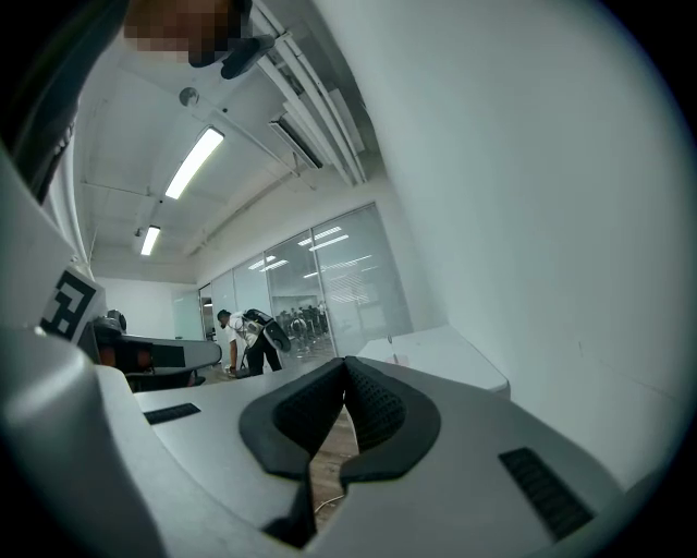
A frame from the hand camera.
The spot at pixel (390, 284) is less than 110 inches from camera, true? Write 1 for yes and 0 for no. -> 1
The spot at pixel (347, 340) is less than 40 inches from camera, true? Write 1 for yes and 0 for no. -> 0
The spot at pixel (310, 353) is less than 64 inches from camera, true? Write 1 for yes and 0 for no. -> 0
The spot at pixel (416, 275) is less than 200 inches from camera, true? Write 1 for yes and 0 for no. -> 1
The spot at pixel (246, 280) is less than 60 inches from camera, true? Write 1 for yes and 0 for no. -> 0
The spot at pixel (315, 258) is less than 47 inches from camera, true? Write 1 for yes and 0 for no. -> 0
